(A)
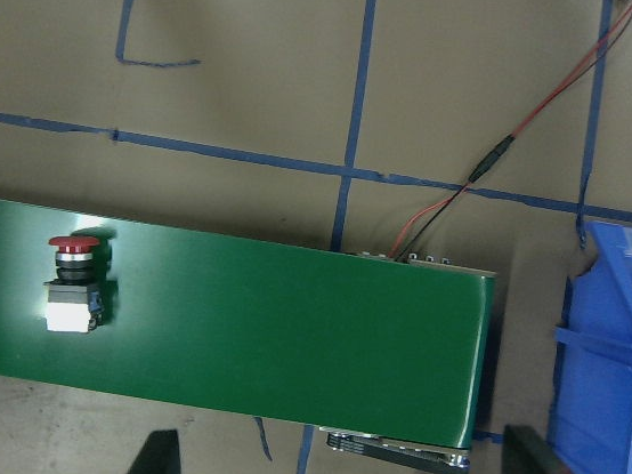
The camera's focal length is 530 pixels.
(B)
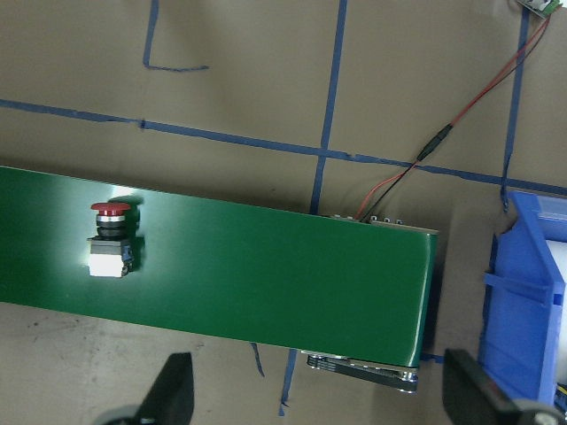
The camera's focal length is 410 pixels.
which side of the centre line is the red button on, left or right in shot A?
Left
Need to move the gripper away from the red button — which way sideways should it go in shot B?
Right
